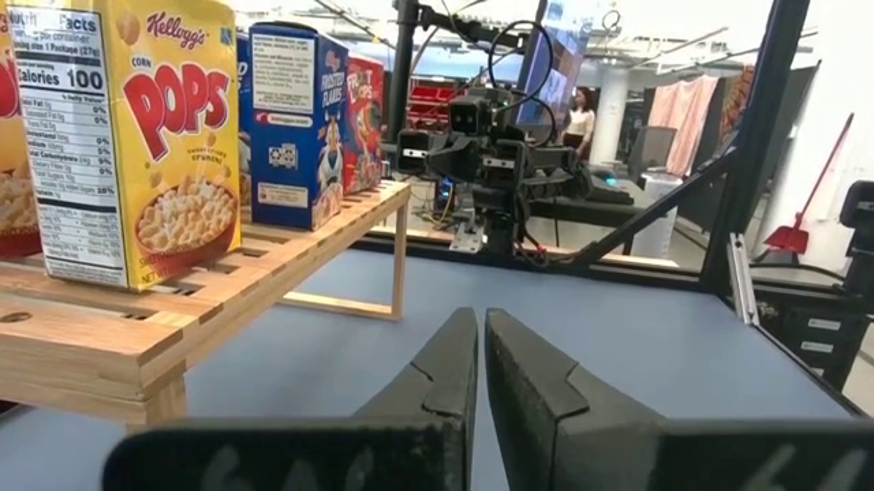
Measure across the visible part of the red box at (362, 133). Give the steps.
Physical size: about 11.2 cm
Opposite edges: (361, 190), (364, 58)
Size in pixels = sqrt((364 - 361)^2 + (190 - 58)^2) = 132 px
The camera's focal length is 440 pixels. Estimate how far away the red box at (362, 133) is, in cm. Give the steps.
Depth = focal length * physical size / size in pixels = 440 * 11.2 / 132 = 37.3 cm
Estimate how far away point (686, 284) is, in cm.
72.6
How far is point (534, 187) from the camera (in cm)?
79.9
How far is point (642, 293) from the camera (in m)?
0.69
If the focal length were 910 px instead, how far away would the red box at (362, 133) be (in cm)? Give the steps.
Depth = focal length * physical size / size in pixels = 910 * 11.2 / 132 = 77.2 cm
